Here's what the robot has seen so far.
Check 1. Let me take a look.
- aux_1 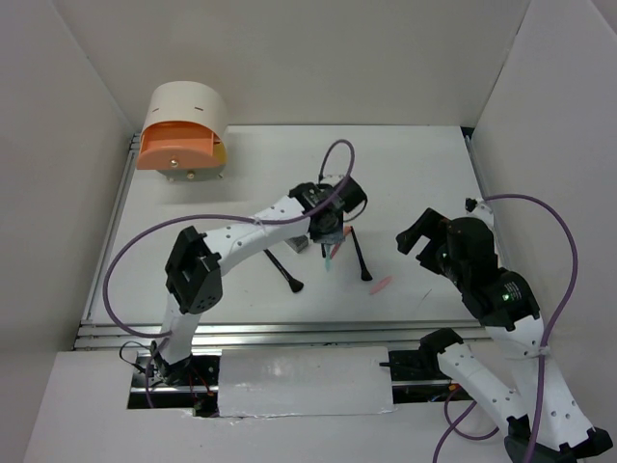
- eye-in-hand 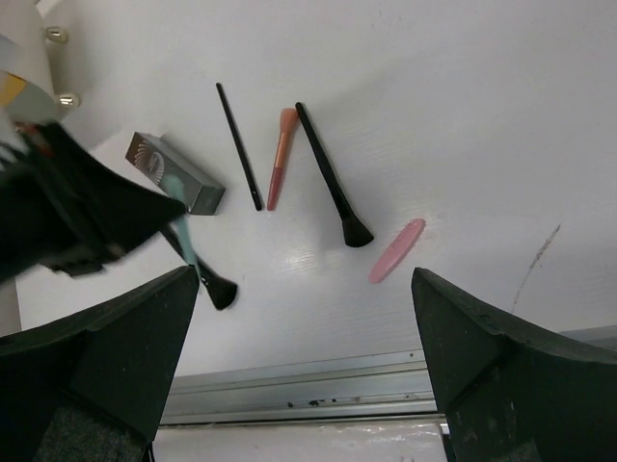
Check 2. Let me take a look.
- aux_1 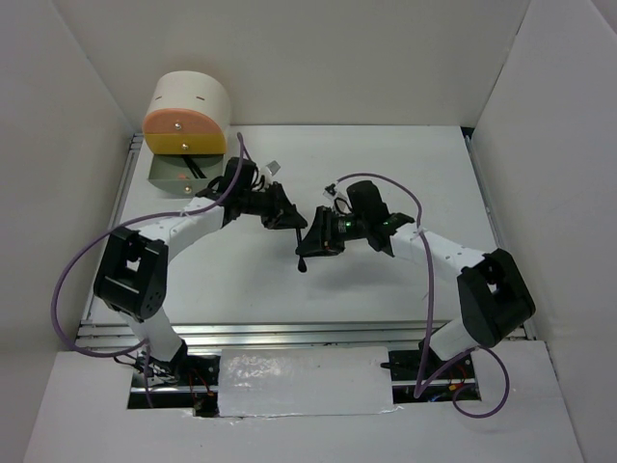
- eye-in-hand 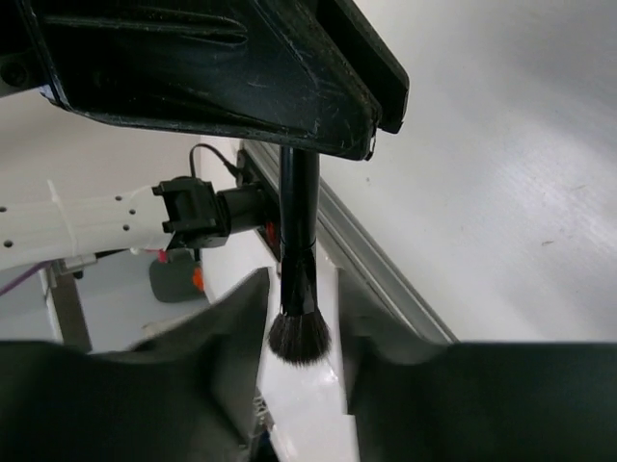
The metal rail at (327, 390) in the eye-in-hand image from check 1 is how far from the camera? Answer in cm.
Approximately 41.5 cm

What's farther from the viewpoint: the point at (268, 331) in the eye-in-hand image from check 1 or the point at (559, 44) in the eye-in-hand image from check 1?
The point at (268, 331) in the eye-in-hand image from check 1

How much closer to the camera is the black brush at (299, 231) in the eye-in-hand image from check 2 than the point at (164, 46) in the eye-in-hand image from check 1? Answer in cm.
41.2 cm

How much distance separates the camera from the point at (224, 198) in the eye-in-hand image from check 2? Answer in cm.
Approximately 48.7 cm

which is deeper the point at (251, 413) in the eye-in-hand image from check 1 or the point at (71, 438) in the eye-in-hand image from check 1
The point at (251, 413) in the eye-in-hand image from check 1

